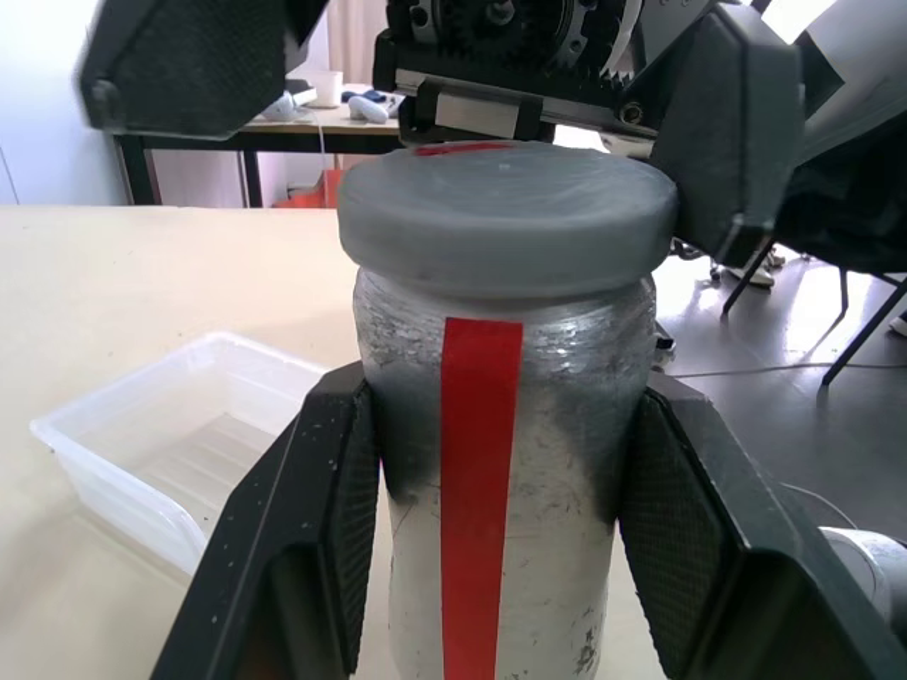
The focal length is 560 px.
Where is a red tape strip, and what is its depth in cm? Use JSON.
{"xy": [483, 350], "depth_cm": 6.9}
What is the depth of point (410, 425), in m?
0.079
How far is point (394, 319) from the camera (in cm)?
7.3
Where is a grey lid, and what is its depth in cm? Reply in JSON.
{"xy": [492, 218], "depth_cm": 6.3}
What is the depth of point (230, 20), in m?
0.078
